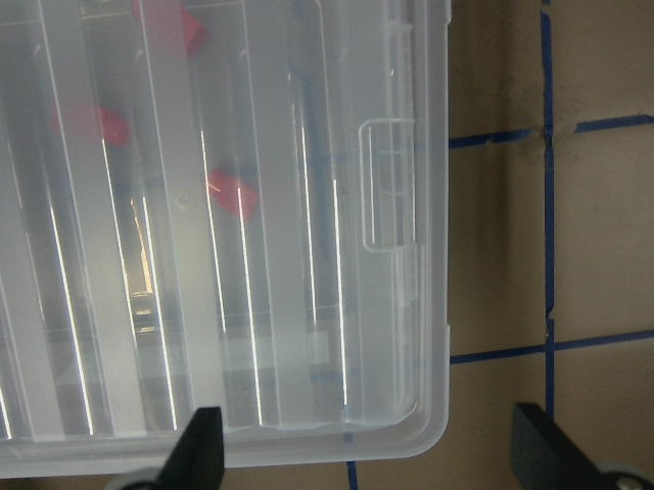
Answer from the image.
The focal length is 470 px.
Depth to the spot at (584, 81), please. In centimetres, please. 47.6 cm
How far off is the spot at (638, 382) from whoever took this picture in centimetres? 54.3 cm
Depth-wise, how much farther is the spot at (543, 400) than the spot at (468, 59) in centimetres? 7.3 cm
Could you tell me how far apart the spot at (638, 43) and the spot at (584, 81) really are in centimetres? 6.4 cm
